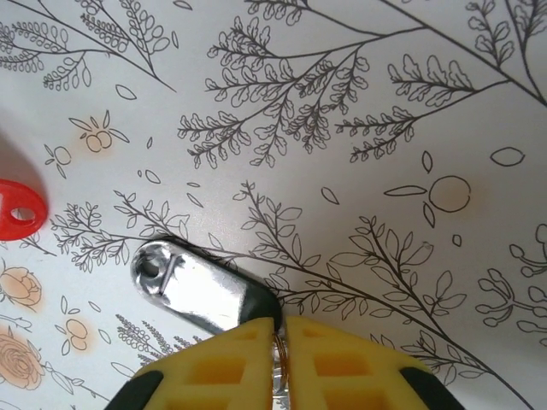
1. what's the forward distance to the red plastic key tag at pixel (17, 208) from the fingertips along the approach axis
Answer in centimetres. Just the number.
2.8
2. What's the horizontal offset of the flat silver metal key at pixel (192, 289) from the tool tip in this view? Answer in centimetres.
left by 2.7
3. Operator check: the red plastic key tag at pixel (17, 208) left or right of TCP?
left
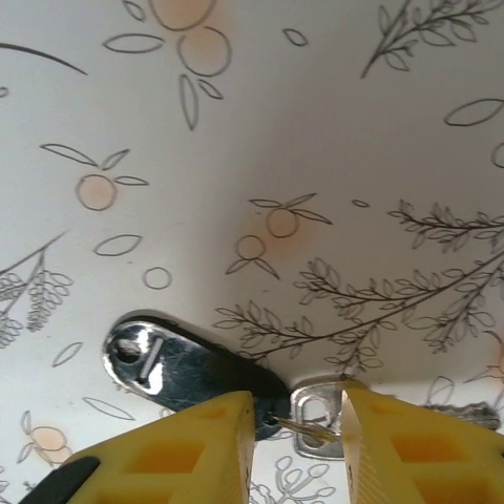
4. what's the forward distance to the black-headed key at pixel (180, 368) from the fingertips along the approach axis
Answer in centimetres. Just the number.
1.0
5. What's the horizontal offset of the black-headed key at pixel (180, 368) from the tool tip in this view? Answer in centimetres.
left by 2.9
